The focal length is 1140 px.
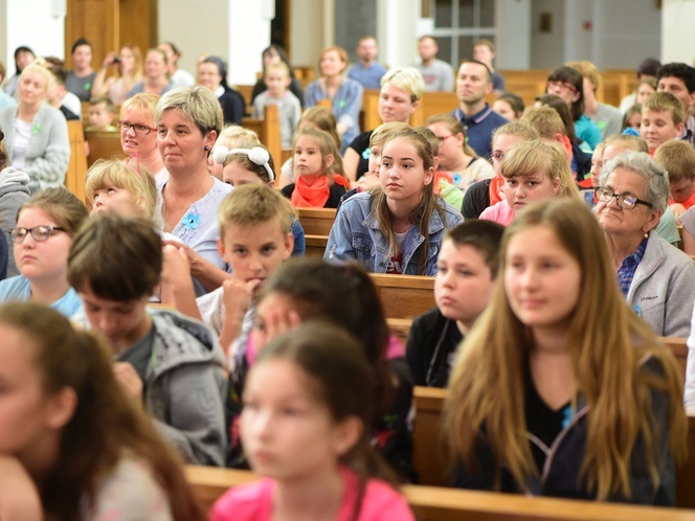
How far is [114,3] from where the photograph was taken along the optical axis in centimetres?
1526

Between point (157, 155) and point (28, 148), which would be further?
point (28, 148)

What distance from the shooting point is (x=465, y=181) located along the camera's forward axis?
20.9ft

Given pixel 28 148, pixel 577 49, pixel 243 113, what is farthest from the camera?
pixel 577 49

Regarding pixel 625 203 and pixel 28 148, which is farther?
pixel 28 148

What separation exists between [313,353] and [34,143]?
249 inches

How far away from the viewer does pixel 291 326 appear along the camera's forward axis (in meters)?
2.14

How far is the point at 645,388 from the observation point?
219cm

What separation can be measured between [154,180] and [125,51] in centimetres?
869

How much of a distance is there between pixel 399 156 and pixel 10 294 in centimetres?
169

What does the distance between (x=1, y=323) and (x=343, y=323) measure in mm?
645

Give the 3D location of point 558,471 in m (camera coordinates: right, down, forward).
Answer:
(0.41, 0.41, 2.21)

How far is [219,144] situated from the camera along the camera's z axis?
5145 mm

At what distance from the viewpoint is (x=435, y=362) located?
111 inches

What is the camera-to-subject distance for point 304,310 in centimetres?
216

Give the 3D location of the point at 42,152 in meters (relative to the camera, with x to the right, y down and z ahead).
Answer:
(-2.06, -0.73, 7.71)

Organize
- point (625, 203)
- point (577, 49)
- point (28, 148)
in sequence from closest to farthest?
point (625, 203), point (28, 148), point (577, 49)

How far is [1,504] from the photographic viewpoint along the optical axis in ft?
5.81

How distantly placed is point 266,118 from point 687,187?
15.2 ft

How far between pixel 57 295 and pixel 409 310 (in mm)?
1260

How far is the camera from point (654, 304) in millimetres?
3591

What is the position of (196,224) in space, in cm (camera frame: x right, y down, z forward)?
(-55, -13, 414)

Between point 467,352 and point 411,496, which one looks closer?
point 411,496
